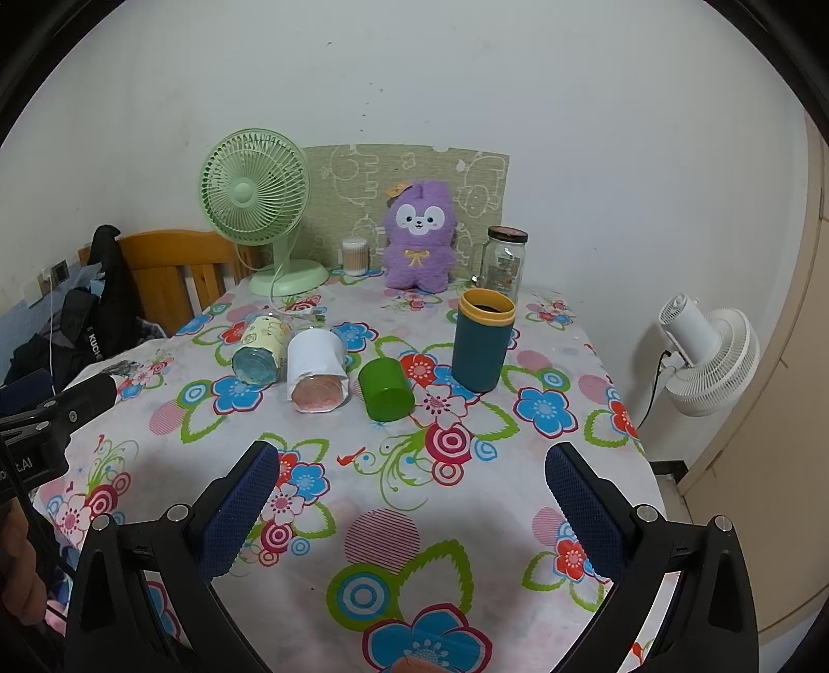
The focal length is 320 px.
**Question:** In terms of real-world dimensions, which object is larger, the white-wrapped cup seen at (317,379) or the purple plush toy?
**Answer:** The purple plush toy.

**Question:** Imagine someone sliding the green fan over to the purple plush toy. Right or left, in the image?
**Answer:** Right.

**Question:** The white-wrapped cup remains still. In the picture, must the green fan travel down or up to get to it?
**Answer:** Down.

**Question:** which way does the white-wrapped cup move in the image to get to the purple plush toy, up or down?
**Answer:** Up.

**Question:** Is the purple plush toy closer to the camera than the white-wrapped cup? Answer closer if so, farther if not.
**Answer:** Farther.

